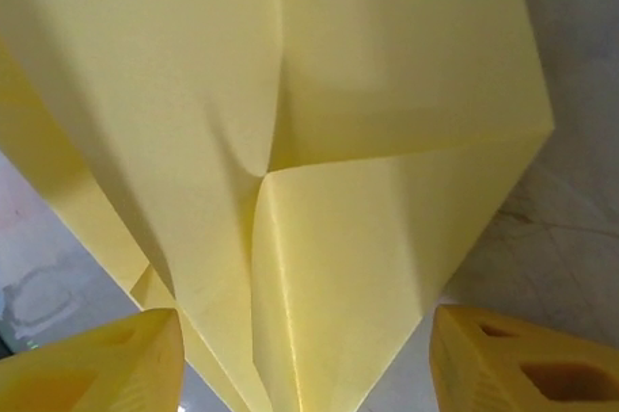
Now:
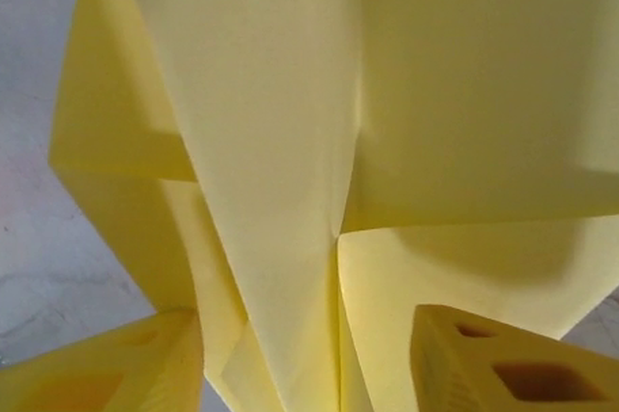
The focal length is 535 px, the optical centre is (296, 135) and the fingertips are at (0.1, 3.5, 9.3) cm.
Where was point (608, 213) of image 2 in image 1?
[482, 141]
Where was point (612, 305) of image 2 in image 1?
[511, 221]
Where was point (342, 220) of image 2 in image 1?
[269, 157]
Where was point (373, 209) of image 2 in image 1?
[298, 145]
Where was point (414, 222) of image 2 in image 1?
[331, 158]
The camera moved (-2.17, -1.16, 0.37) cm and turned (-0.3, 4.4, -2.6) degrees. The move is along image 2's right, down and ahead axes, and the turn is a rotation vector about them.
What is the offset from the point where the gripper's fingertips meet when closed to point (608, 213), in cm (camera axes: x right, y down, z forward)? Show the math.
Same point in image 1: (482, 141)
Lens distortion: small
Without the rotation = (482, 141) rotated by (0.3, -4.4, 2.6) degrees = (437, 145)
Shift in x = 437 − 608 = -171 px
Pixels from centre = 437 − 296 = 141 px
Depth = (focal length × move right − pixels from centre × move ahead) / shift = (535 × (-2.17) − 141 × 0.37) / (-171) = (-1160.95 − 52.17) / (-171) = -1213.12 / (-171) = 7.1 cm
Right of the camera = (x − centre x) × depth / focal length = (608 − 296) × 7.1 / 535 = 4.1 cm
Down from the camera = (y − centre y) × depth / focal length = (213 − 135) × 7.1 / 535 = 1.0 cm
Offset = (right, down, depth) − fingertips = (4.1, 1.0, 7.1) − (0.1, 3.5, 9.3) = (4.0, -2.5, -2.2) cm
Between the fingers? no
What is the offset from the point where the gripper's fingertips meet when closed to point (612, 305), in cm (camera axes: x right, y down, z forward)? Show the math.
Same point in image 1: (511, 221)
Lens distortion: small
Without the rotation = (511, 221) rotated by (0.3, -4.4, 2.6) degrees = (461, 224)
Shift in x = 461 − 612 = -151 px
Pixels from centre = 461 − 296 = 165 px
Depth = (focal length × move right − pixels from centre × move ahead) / shift = (535 × (-2.17) − 165 × 0.37) / (-151) = (-1160.95 − 61.05) / (-151) = -1222 / (-151) = 8.1 cm
Right of the camera = (x − centre x) × depth / focal length = (612 − 296) × 8.1 / 535 = 4.8 cm
Down from the camera = (y − centre y) × depth / focal length = (305 − 135) × 8.1 / 535 = 2.6 cm
Offset = (right, down, depth) − fingertips = (4.8, 2.6, 8.1) − (0.1, 3.5, 9.3) = (4.7, -0.9, -1.2) cm
Between the fingers? maybe
